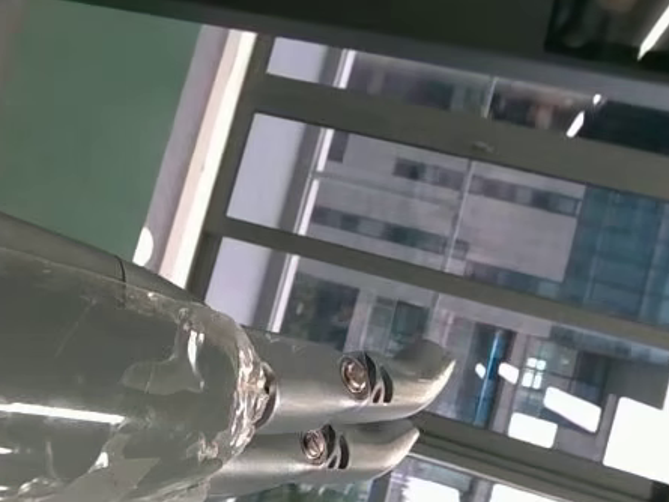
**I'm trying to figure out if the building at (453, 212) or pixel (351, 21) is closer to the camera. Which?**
Pixel (351, 21)

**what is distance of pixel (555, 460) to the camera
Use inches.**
88.6 inches

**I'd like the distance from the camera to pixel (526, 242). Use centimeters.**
233.3 centimeters

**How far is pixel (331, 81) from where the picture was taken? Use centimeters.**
248.6 centimeters

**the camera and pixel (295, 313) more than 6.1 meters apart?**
No

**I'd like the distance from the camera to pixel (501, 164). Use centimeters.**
235.5 centimeters

